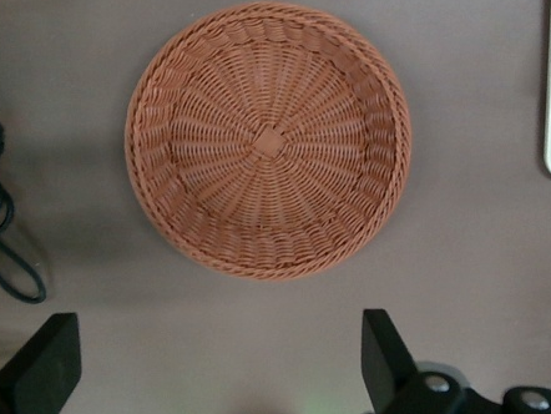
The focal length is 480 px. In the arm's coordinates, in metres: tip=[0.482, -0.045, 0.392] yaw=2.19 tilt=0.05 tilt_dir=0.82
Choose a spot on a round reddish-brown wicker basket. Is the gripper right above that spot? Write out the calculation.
Round reddish-brown wicker basket: at (267, 139)
Going straight down, the gripper lands at: (267, 128)
Offset right in the picture ≈ 0.000 m
Offset up in the picture ≈ -0.012 m
Picture right, in the arm's axes = (cos(yaw), sin(yaw)) = (cos(2.19), sin(2.19)) = (-0.580, 0.814)
Picture up, in the arm's axes = (-sin(yaw), cos(yaw)) = (-0.814, -0.580)
Move = offset right * picture right + offset up * picture up = 0.000 * (-0.580, 0.814) + (-0.012) * (-0.814, -0.580) = (0.010, 0.007) m
Target = tip + move = (0.482, -0.045) + (0.010, 0.007) = (0.492, -0.038) m
Length of the move = sqrt(0.010^2 + 0.007^2) = 0.012 m
Lined up (within 0.02 m)? 0.012 < 0.02, so yes
